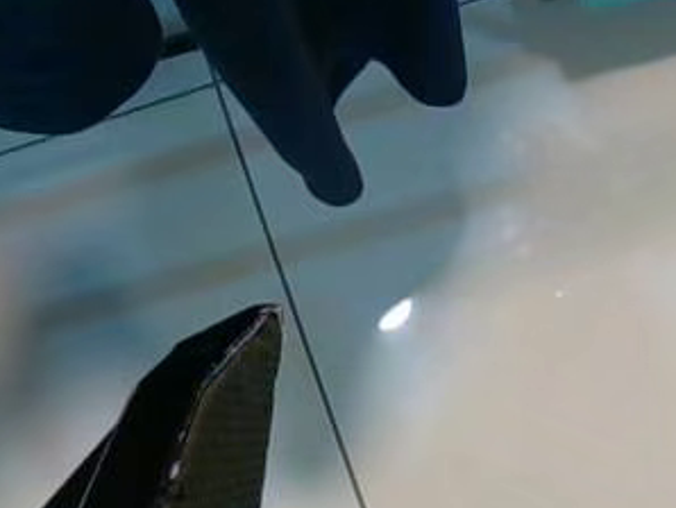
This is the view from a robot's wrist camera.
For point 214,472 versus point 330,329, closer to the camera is point 214,472.
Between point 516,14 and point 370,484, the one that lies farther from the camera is point 516,14.
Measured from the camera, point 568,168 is 77.4 cm away.
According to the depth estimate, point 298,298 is 74.7 cm from the camera.
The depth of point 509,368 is 72.1 cm.
